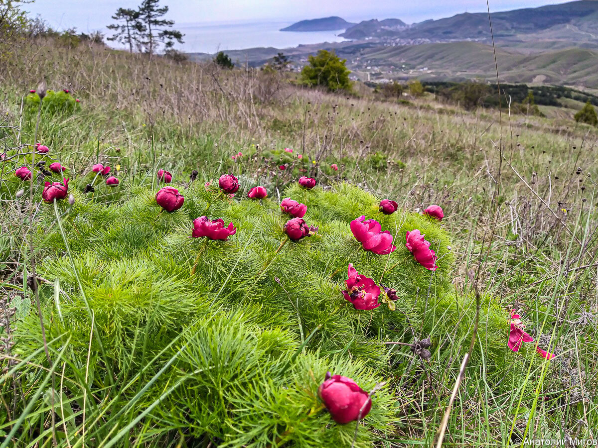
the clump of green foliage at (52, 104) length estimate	0.50 m
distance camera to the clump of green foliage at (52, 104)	3.59 m
